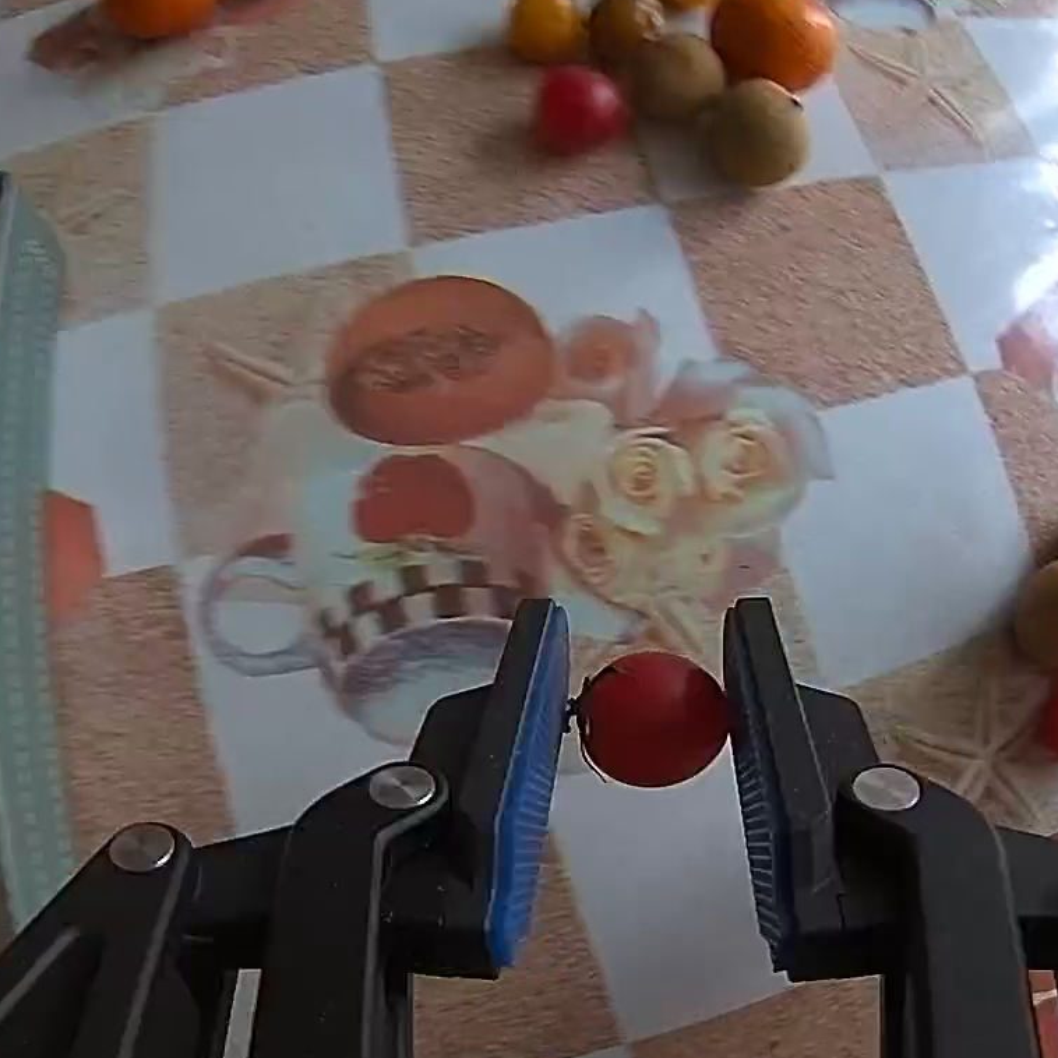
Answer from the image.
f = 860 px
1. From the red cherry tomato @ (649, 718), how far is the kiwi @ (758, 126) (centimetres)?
Approximately 14.9 cm.
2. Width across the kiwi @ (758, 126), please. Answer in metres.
0.027 m or so.
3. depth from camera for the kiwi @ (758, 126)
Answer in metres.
The depth is 0.207 m.
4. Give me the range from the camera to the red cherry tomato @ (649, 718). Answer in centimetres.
Looks like 11.4 cm.
